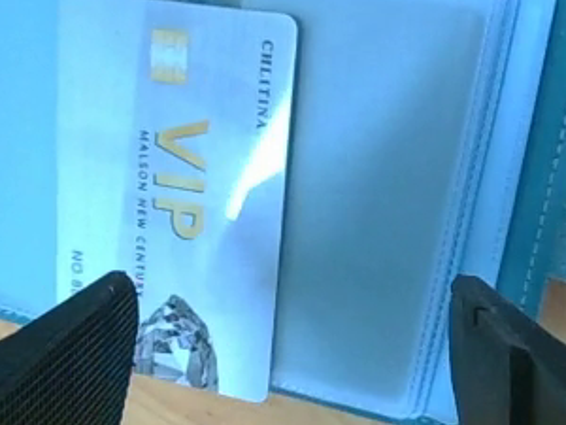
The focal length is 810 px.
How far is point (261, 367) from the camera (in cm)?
18.5
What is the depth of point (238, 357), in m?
0.185
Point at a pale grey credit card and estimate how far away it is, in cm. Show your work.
Location: (174, 67)
Edge pixels: (151, 372), (180, 1)
Size in pixels = √((180 - 151)² + (372 - 1)²) = 372 px
Actual size ≈ 8.5 cm
Distance from the camera = focal length · actual size / size in pixels = 810 · 8.5 / 372 = 18.5 cm
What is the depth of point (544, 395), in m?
0.089
